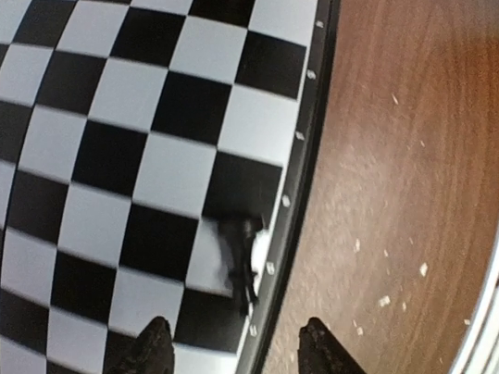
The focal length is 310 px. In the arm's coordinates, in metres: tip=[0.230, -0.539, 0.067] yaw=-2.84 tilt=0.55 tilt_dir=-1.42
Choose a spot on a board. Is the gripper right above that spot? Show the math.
Board: pixel (135, 93)
Spot straight below the gripper: (228, 299)
Offset right in the picture ≈ -0.044 m
Offset up in the picture ≈ 0.094 m
Picture right, in the arm's axes = (cos(yaw), sin(yaw)) = (cos(-2.84), sin(-2.84)) = (-0.955, -0.297)
Picture up, in the arm's axes = (-sin(yaw), cos(yaw)) = (0.297, -0.955)
Move = offset right × picture right + offset up × picture up = -0.044 × (-0.955, -0.297) + 0.094 × (0.297, -0.955) = (0.070, -0.077) m
Target = tip + move = (0.230, -0.539) + (0.070, -0.077) = (0.300, -0.616) m
Distance to move = √(0.070² + (-0.077)²) = 0.104 m
Lined up (within 0.02 m)? 0.104 ≥ 0.02, so no
